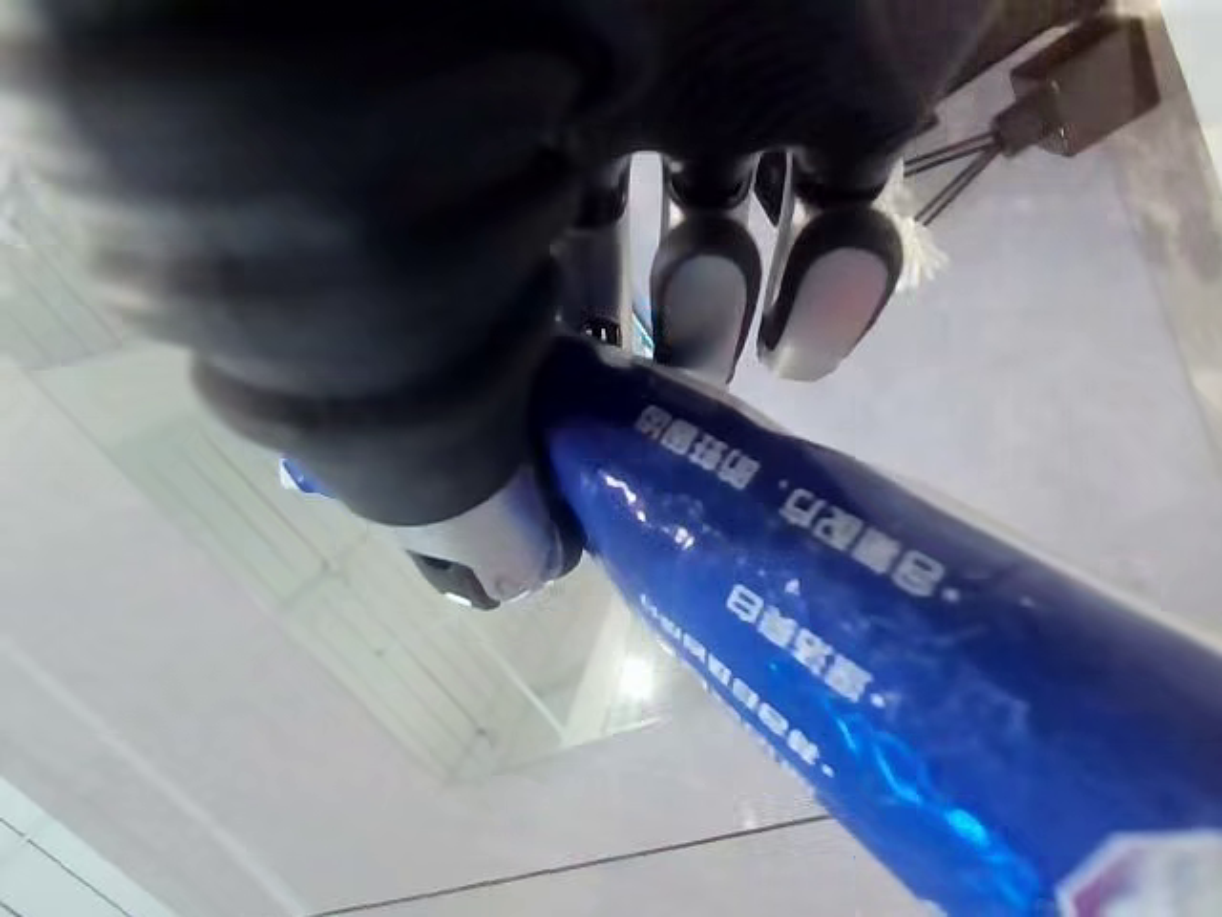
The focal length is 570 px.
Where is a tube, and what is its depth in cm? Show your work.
Position in the image: (839, 610)
Endpoints: (810, 783), (948, 515)
Size in pixels = sqrt((948 - 810)^2 + (783 - 515)^2) = 301 px
Real size: about 3.6 cm
Depth = focal length * real size / size in pixels = 570 * 3.6 / 301 = 6.8 cm
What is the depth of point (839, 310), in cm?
10.6
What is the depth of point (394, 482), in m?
0.071
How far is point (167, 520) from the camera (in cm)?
73.4
